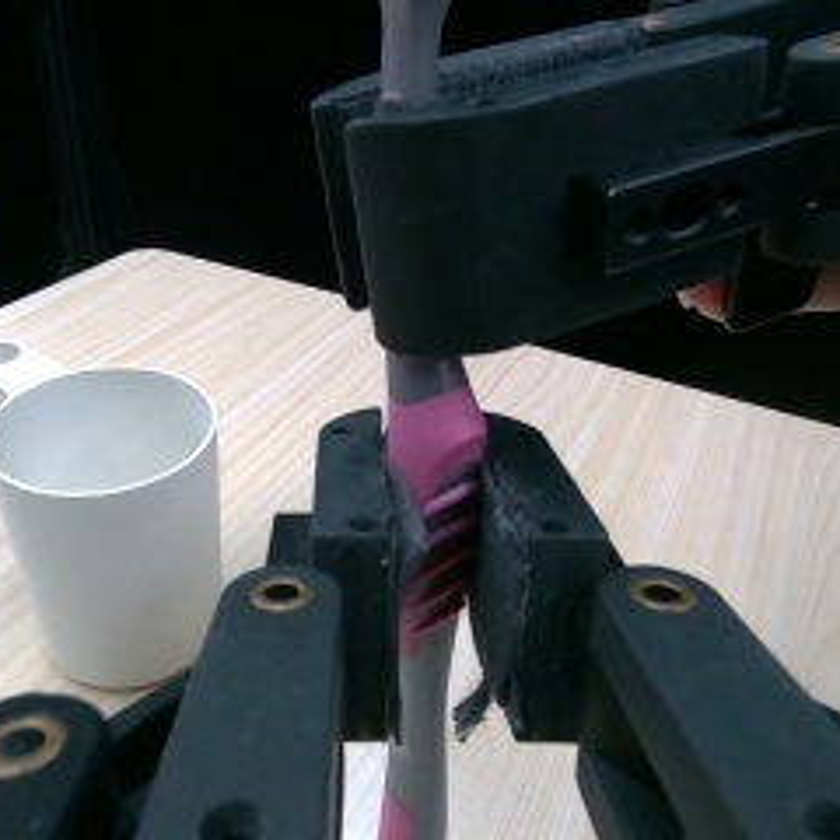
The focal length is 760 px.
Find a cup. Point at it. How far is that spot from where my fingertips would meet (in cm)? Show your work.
Where the fingertips would meet: pixel (428, 470), depth: about 11.4 cm
Cup: pixel (99, 439), depth: about 28.8 cm
Ahead = object depth - fingertip depth = 28.8 - 11.4 = 17.4 cm
Right of the fingertips: about -11.0 cm
Down from the fingertips: about 0.0 cm
Total distance = sqrt(ahead^2 + right^2 + down^2) = sqrt(17.4^2 + (-11.0)^2 + 0.0^2) = 20.6 cm
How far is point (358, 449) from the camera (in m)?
0.093
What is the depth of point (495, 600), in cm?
8.4
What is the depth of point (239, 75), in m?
1.077
